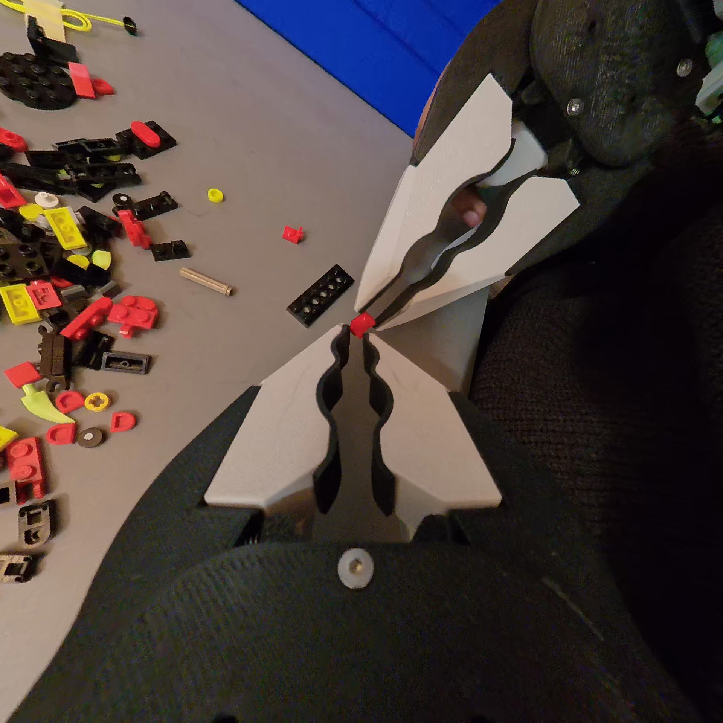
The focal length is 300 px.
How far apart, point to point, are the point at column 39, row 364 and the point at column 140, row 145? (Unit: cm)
about 12.6 centimetres
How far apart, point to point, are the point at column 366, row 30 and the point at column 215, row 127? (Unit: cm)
about 13.9 centimetres
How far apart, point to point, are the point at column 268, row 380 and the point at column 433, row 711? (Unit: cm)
about 8.3 centimetres
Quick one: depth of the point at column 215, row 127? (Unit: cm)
about 19.3 centimetres
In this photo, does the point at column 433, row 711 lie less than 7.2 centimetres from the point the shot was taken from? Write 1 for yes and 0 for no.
1
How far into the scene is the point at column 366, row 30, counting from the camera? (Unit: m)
about 0.224 metres
